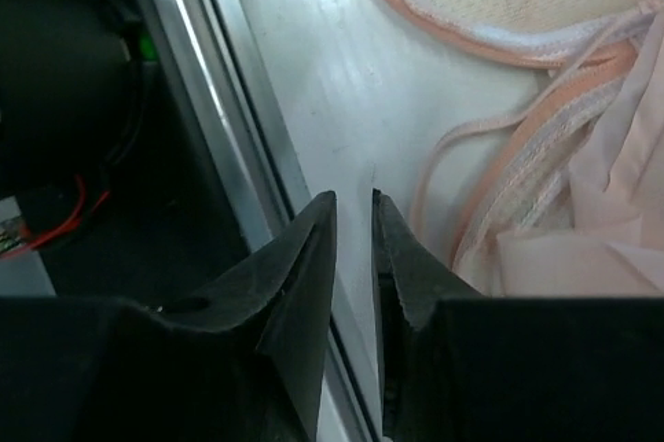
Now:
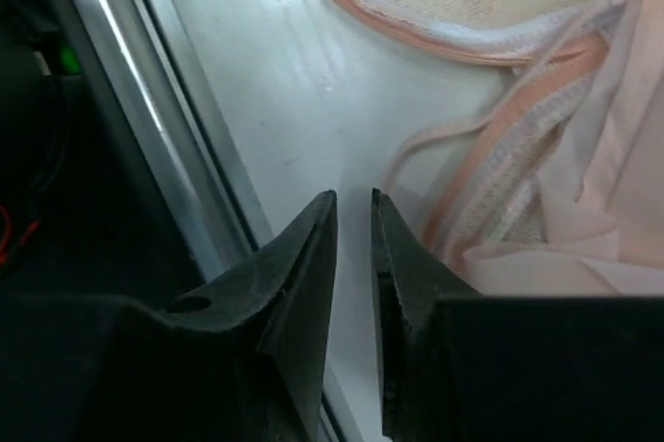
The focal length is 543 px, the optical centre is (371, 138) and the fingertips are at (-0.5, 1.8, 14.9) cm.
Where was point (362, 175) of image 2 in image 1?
[404, 164]
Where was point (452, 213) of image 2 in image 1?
[487, 200]
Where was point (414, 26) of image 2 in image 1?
[460, 29]
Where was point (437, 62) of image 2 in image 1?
[479, 62]
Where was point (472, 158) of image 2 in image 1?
[507, 150]
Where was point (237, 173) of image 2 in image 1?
[286, 159]
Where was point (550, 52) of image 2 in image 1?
[583, 57]
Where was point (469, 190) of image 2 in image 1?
[503, 179]
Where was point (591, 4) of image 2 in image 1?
[623, 14]
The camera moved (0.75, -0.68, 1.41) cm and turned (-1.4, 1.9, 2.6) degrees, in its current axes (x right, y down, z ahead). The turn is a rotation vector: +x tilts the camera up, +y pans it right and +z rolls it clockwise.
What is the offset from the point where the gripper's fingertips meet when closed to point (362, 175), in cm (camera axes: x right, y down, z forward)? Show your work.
Same point in image 1: (404, 164)
Lens distortion: small
Corrected for the turn = (404, 164) rotated by (1.4, -1.9, -2.6) degrees = (387, 150)
Parallax in x = 387 - 362 = 25 px
Pixels from centre = 387 - 371 = 16 px
Depth = (focal length * move right - pixels from centre * move ahead) / parallax = (543 * 0.75 - 16 * 1.41) / 25 = (407.25 - 22.56) / 25 = 384.69 / 25 = 15.4 cm
Right of the camera = (x - centre x) * depth / focal length = (362 - 371) * 15.4 / 543 = -0.3 cm
Down from the camera = (y - centre y) * depth / focal length = (175 - 138) * 15.4 / 543 = 1.0 cm
From the fingertips = (right, down, depth) - fingertips = (-0.3, 1.0, 15.4) - (-0.5, 1.8, 14.9) = (0.2, -0.8, 0.5) cm
Would the fingertips close on that exact spot? maybe
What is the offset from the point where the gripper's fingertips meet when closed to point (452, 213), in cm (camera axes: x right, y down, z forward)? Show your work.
Same point in image 1: (487, 200)
Lens distortion: small
Corrected for the turn = (487, 200) rotated by (1.4, -1.9, -2.6) degrees = (470, 181)
Parallax in y = 181 - 213 = -32 px
Pixels from centre = 181 - 138 = 43 px
Depth = (focal length * move down - pixels from centre * move ahead) / parallax = (543 * (-0.68) - 43 * 1.41) / (-32) = (-369.24 - 60.63) / (-32) = -429.87 / (-32) = 13.4 cm
Right of the camera = (x - centre x) * depth / focal length = (452 - 371) * 13.4 / 543 = 2.0 cm
Down from the camera = (y - centre y) * depth / focal length = (213 - 138) * 13.4 / 543 = 1.9 cm
From the fingertips = (right, down, depth) - fingertips = (2.0, 1.9, 13.4) - (-0.5, 1.8, 14.9) = (2.5, 0.1, -1.5) cm
Would the fingertips close on that exact spot? maybe
